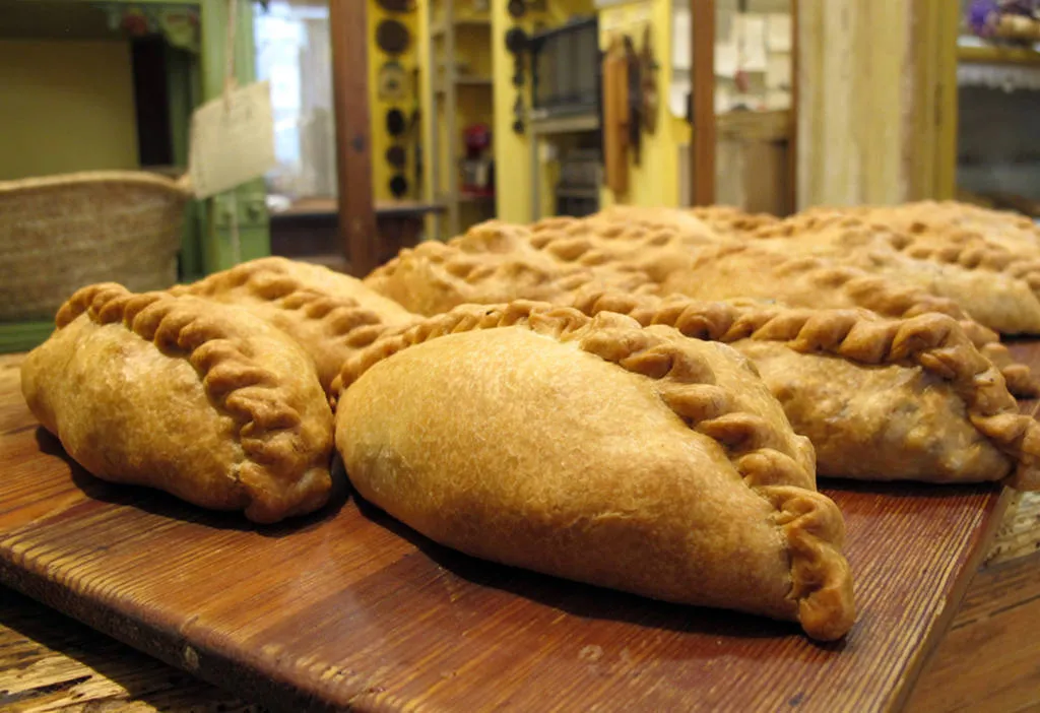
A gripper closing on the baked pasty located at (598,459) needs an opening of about 82 millimetres.
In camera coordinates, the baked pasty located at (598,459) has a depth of 460 millimetres.
